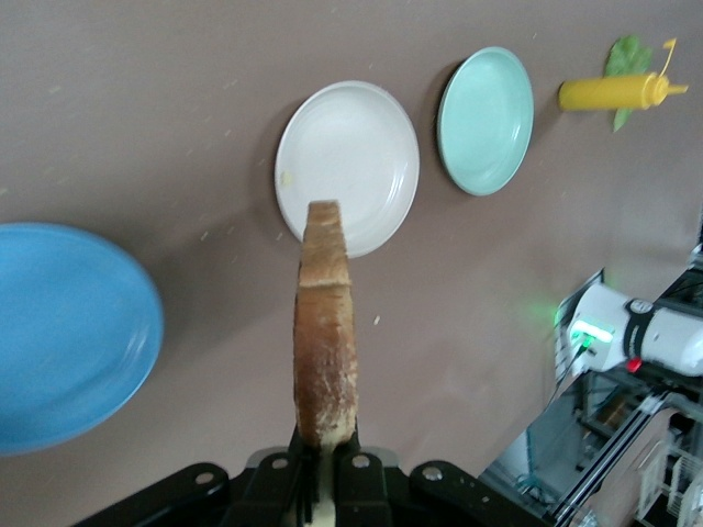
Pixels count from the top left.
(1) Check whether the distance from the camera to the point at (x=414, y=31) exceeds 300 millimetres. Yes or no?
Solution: Yes
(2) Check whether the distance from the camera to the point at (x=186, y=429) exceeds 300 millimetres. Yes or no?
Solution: Yes
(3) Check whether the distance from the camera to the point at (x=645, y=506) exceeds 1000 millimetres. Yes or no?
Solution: Yes
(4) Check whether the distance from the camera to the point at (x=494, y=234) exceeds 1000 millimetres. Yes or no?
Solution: No
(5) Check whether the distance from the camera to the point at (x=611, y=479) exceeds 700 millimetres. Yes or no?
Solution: Yes
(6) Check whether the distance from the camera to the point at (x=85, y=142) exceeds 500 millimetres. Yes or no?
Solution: No
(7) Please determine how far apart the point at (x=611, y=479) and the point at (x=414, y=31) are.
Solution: 1652 millimetres
